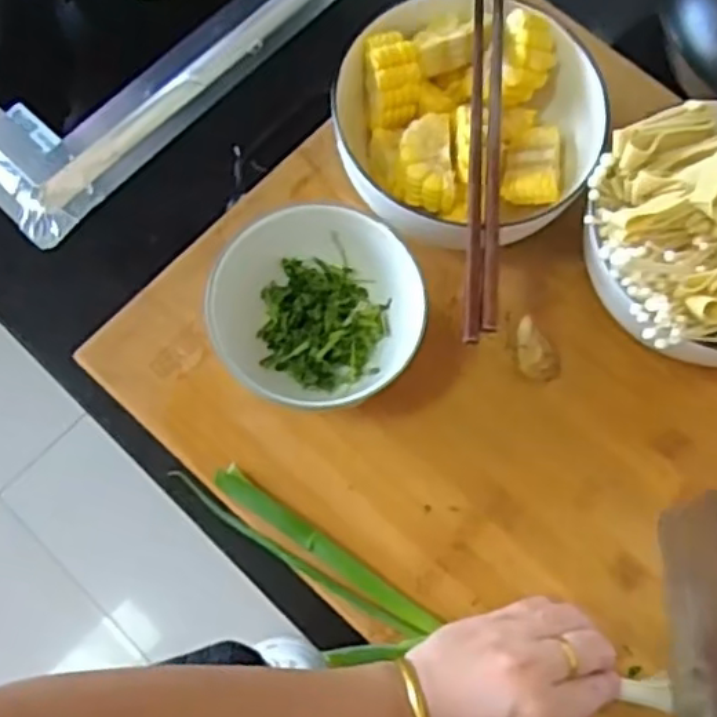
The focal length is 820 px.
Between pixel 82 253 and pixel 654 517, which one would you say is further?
pixel 82 253

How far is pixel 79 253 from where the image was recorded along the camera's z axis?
520 mm

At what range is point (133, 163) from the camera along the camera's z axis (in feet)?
1.77

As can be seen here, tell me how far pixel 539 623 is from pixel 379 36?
322 mm

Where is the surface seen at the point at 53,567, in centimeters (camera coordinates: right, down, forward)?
(-48.0, 32.9, 127.7)

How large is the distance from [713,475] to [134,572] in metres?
1.13

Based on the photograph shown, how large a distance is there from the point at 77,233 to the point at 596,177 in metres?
0.32

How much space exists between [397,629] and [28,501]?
38.80 inches

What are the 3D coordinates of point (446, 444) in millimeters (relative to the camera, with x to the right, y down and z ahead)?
(50, 49, 467)

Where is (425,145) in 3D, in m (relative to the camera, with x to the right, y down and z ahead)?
(0.037, -0.117, 0.453)

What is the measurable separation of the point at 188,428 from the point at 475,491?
16.6 cm

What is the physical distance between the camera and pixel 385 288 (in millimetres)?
465

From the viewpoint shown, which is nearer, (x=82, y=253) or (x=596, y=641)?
(x=596, y=641)

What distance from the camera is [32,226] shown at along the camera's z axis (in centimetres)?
52.2

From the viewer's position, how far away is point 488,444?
0.47 metres

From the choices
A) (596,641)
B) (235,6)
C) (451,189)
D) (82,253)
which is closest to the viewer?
(596,641)

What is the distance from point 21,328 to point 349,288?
0.20m

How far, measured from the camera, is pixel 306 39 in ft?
1.88

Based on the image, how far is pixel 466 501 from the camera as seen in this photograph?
0.46 metres

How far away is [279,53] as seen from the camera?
0.57 meters

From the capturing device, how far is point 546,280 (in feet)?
1.62

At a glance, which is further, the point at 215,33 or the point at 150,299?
the point at 215,33

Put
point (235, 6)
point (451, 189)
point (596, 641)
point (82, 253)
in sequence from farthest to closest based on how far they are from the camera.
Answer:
1. point (235, 6)
2. point (82, 253)
3. point (451, 189)
4. point (596, 641)
